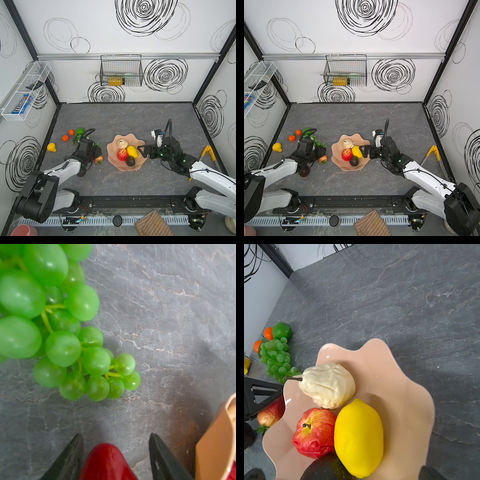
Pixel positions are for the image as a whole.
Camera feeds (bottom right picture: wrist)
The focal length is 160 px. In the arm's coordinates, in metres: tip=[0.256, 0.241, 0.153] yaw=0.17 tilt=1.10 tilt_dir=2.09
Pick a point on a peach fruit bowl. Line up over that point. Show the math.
Peach fruit bowl: at (403, 414)
Spot straight below the gripper: (397, 477)
Gap right in the picture: about 0.019 m
Gap up in the picture: about 0.063 m
Picture right, in the arm's axes = (cos(yaw), sin(yaw)) = (cos(0.17), sin(0.17)) = (0.986, 0.169)
Picture up, in the arm's axes = (-sin(yaw), cos(yaw)) = (-0.169, 0.986)
Move = gap right * picture right + gap up * picture up = 0.019 * (0.986, 0.169) + 0.063 * (-0.169, 0.986) = (0.008, 0.065) m
Target = tip + move = (0.256, 0.241) + (0.008, 0.065) = (0.264, 0.306) m
Length of the move = sqrt(0.008^2 + 0.065^2) = 0.065 m
Lined up before the move (within 0.02 m)? 0.065 >= 0.02, so no
